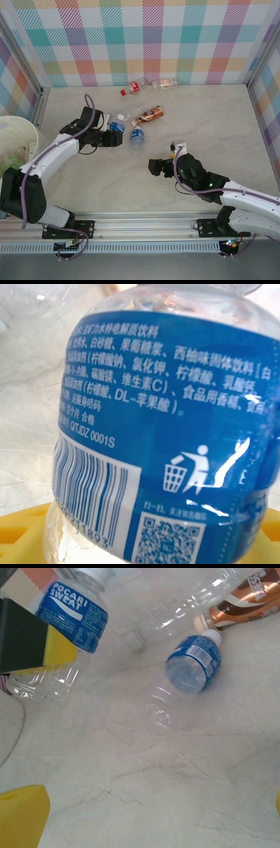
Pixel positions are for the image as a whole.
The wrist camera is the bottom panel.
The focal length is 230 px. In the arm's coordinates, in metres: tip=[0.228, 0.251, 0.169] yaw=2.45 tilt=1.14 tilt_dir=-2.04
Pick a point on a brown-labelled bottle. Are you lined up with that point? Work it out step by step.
Brown-labelled bottle: pixel (266, 591)
Where the gripper would land if it went straight down: (236, 839)
Error right in the picture ~ 0.101 m
Error up in the picture ~ 0.263 m
Picture right, in the arm's axes = (cos(yaw), sin(yaw)) = (cos(2.45), sin(2.45)) = (-0.770, 0.638)
Picture up, in the arm's axes = (-sin(yaw), cos(yaw)) = (-0.638, -0.770)
Move = error right * picture right + error up * picture up = 0.101 * (-0.770, 0.638) + 0.263 * (-0.638, -0.770) = (-0.246, -0.138) m
Goal = tip + move = (0.228, 0.251) + (-0.246, -0.138) = (-0.018, 0.113) m
Distance to move = sqrt((-0.246)**2 + (-0.138)**2) = 0.282 m
Lined up (within 0.02 m)? 0.282 >= 0.02, so no
